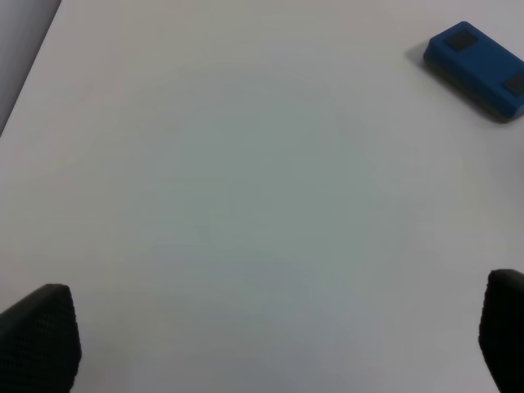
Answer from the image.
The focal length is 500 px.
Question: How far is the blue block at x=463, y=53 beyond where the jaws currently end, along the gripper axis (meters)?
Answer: 0.404

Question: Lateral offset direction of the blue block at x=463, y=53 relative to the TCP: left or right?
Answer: right

